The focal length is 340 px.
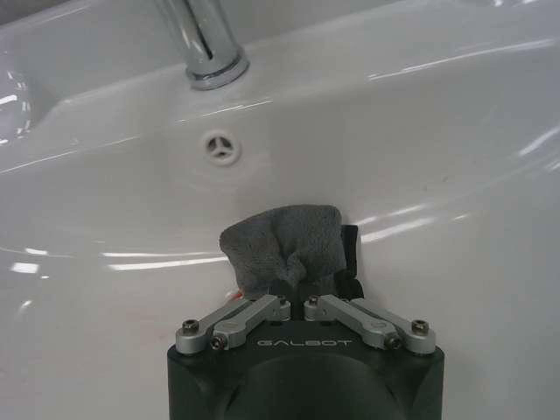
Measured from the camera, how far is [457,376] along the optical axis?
0.676ft

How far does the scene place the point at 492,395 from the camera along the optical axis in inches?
7.91

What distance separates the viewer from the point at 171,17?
0.220 metres

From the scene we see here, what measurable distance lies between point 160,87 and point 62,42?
0.093 m

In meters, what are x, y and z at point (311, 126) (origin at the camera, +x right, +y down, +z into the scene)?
(0.024, -0.056, 0.221)

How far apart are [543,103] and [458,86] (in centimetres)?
4.6

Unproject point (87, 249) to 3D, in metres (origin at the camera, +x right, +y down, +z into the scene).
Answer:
(-0.161, 0.032, 0.293)

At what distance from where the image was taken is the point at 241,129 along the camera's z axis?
22.9 cm

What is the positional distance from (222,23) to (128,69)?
0.364 feet

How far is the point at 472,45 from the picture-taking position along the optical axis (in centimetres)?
20.1

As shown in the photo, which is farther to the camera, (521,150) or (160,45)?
(160,45)

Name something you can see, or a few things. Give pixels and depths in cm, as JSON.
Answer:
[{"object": "dark grey towel", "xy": [284, 246], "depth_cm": 22.8}]

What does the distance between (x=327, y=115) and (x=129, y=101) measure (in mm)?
170

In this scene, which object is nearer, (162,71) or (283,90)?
(283,90)

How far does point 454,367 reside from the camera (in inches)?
8.14

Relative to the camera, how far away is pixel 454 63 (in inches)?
7.74

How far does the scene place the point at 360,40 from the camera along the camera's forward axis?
23.7 centimetres

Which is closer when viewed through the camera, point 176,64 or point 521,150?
point 521,150
